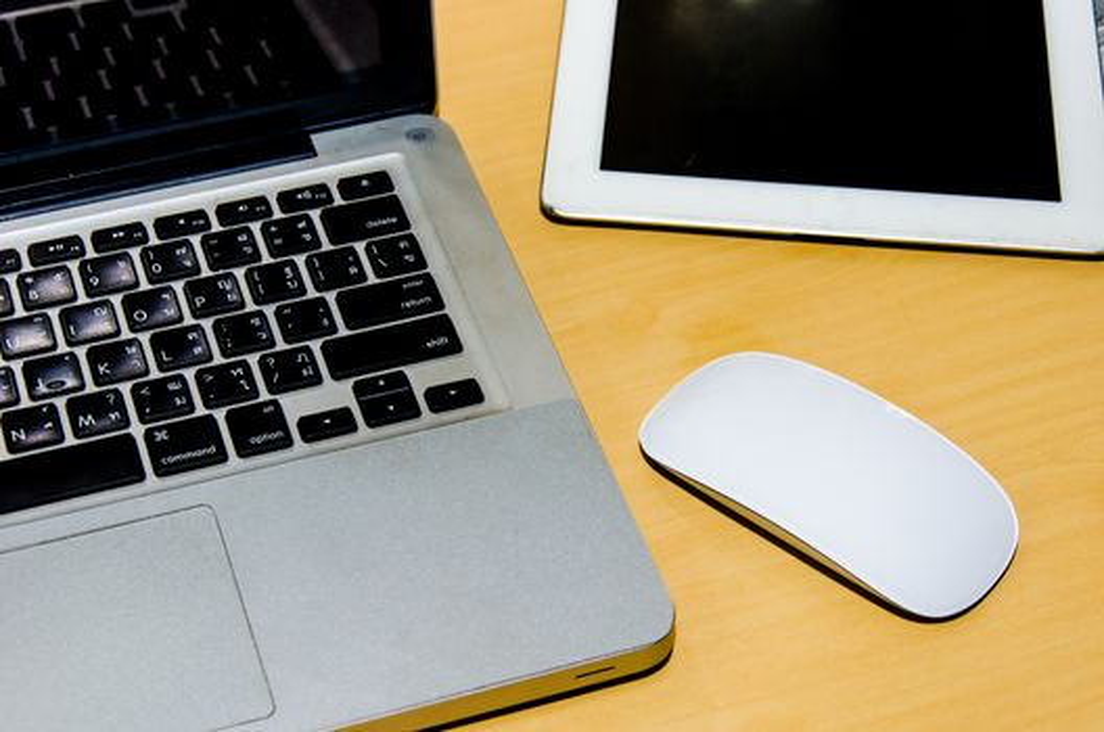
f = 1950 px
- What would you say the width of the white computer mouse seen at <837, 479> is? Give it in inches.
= 1.8
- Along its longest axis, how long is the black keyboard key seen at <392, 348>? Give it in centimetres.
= 3.9
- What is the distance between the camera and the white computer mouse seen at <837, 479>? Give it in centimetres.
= 53.4
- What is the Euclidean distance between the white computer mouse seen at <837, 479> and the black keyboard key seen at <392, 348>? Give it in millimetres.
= 132
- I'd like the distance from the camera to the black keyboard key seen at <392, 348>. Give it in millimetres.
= 561
